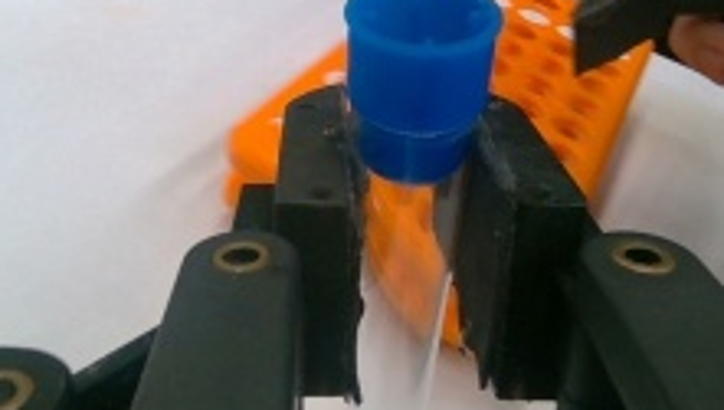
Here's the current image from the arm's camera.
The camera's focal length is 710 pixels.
Q1. I'd like the distance from the camera to pixel (316, 149). I need it in centimetres.
A1. roughly 9.2 centimeters

Q2. Looking at this photo, what's the depth of pixel (14, 188)? I need it in centimetres.
A2. roughly 27.6 centimeters

Q3. Estimate how far from the lens pixel (276, 287) is. I need it in centimetres.
A3. roughly 7.0 centimeters

Q4. depth of pixel (44, 178) relative to pixel (450, 14), how much more
I need it in centimetres.
A4. roughly 19.2 centimeters

Q5. Can you tell how far pixel (63, 73) is from the camera? I need it in centimetres.
A5. roughly 33.3 centimeters

Q6. Pixel (14, 188) from pixel (450, 14), distance? I need it in centimetres.
A6. roughly 23.9 centimeters

Q7. Distance of pixel (165, 50) from the lens? I need it in centimetres.
A7. roughly 36.5 centimeters

